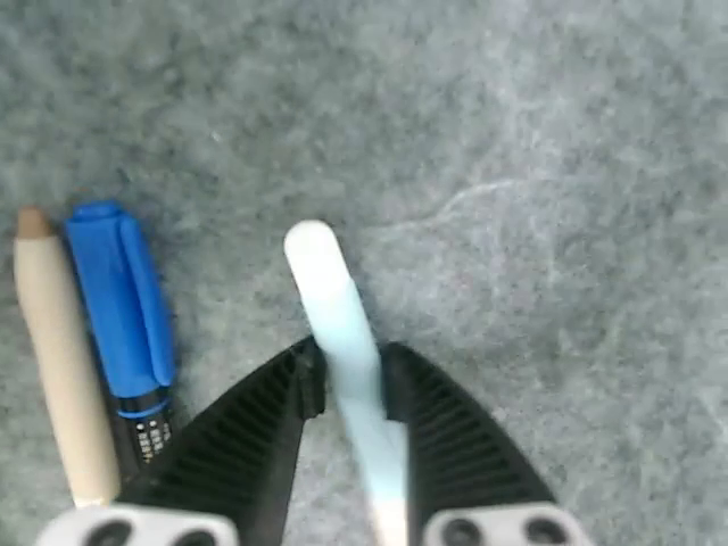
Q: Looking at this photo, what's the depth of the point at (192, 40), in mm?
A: roughly 97mm
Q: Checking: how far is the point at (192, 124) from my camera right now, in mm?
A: roughly 102mm
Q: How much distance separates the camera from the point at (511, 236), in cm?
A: roughly 11.5cm
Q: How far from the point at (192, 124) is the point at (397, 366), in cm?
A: roughly 6.5cm
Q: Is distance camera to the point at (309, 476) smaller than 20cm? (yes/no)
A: yes
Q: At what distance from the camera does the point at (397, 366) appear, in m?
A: roughly 0.111m
